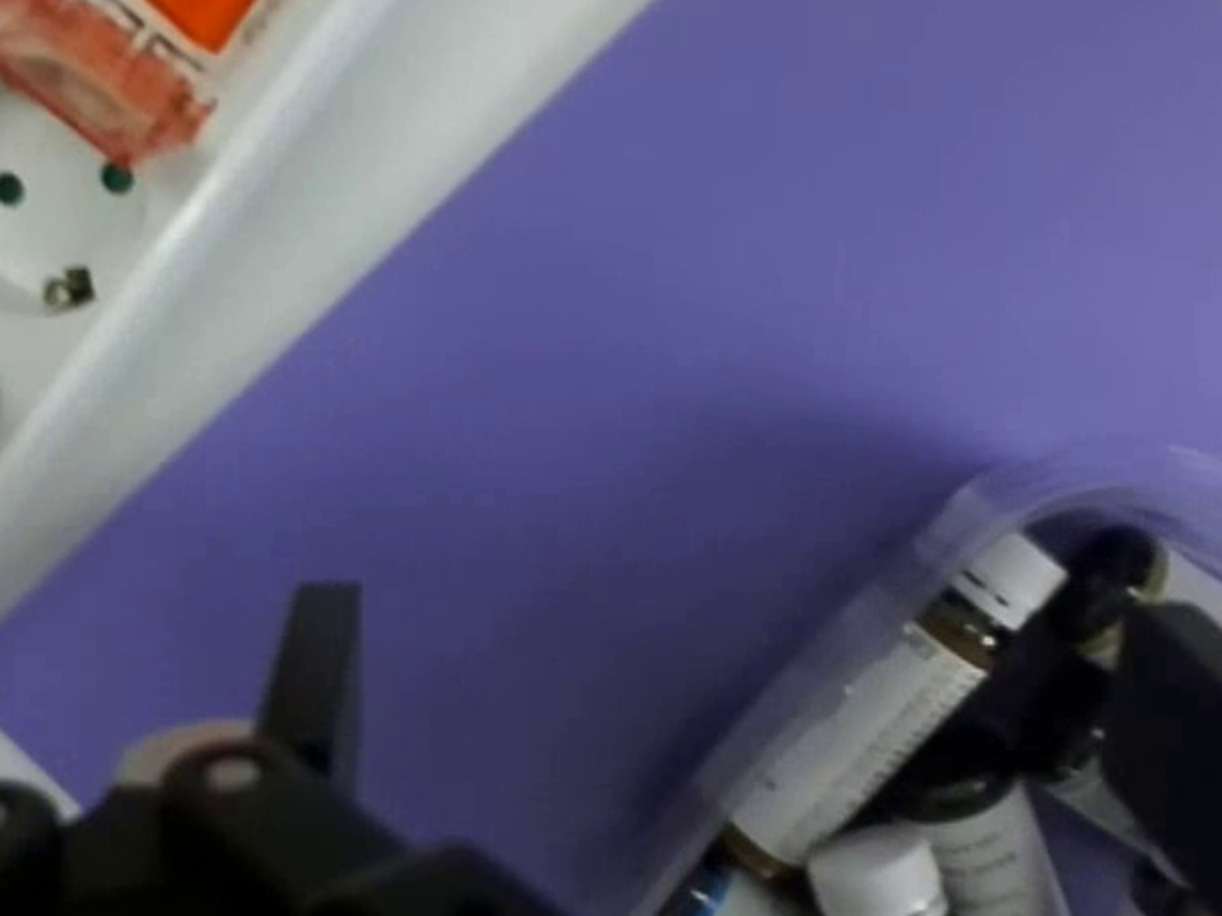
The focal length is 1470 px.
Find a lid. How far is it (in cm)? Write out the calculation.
Position in the image: (875, 881)
Opposite edges: (819, 907), (934, 865)
Span in the image = sqrt((934 - 819)**2 + (907 - 865)**2) = 122 px
Real span ~ 2.1 cm
Distance from the camera = focal length * real span / span in the image = 1470 * 2.1 / 122 = 25.3 cm
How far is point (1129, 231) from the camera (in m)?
0.254
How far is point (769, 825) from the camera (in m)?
0.263
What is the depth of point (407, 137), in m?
0.262
